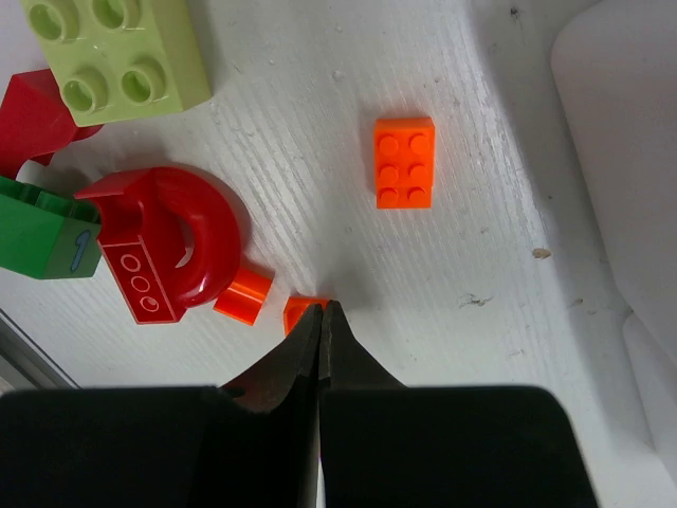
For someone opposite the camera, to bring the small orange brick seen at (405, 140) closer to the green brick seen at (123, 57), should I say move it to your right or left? right
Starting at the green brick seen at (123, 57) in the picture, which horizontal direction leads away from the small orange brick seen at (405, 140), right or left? left
